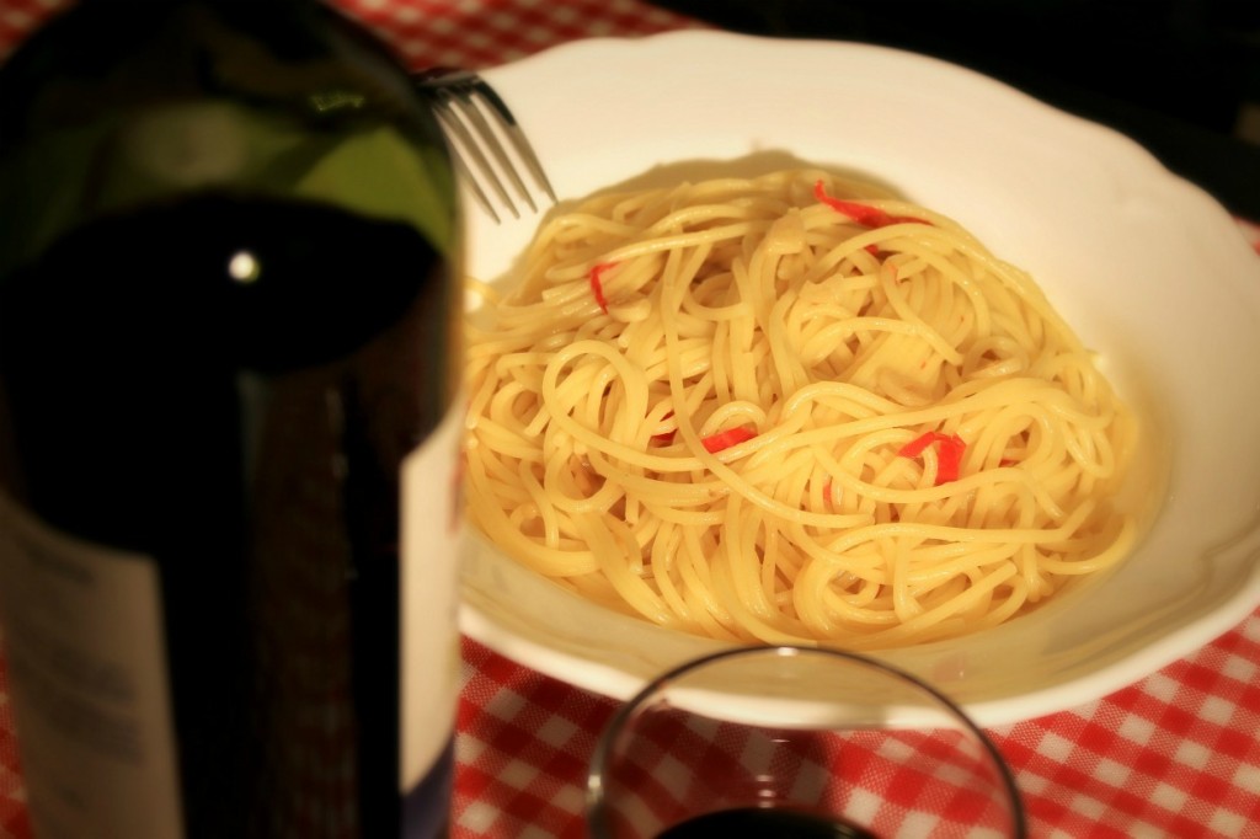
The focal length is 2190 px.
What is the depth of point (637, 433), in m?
0.492
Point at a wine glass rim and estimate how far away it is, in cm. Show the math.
Position in the image: (790, 651)
Edges: (613, 716), (987, 735)
Size in the image = √((987 - 613)² + (735 - 716)²) = 374 px
Real size ≈ 6.1 cm
Depth = focal length × real size / size in the image = 2190 × 6.1 / 374 = 35.7 cm
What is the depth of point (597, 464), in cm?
48.1
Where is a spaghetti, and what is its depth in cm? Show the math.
Position in the image: (789, 417)
Edges: (471, 367), (1126, 468)
Size in the image = √((1126 - 471)² + (468 - 367)²) = 663 px
Real size ≈ 15.0 cm
Depth = focal length × real size / size in the image = 2190 × 15.0 / 663 = 49.5 cm
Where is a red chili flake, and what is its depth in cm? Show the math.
Position in the image: (860, 210)
Edges: (815, 194), (930, 223)
Size in the image = √((930 - 815)² + (223 - 194)²) = 119 px
Real size ≈ 2.9 cm
Depth = focal length × real size / size in the image = 2190 × 2.9 / 119 = 53.4 cm
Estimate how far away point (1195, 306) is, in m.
0.506
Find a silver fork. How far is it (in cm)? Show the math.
Position in the image: (484, 139)
Edges: (437, 68), (534, 212)
Size in the image = √((534 - 437)² + (212 - 68)²) = 174 px
Real size ≈ 4.2 cm
Depth = focal length × real size / size in the image = 2190 × 4.2 / 174 = 52.9 cm
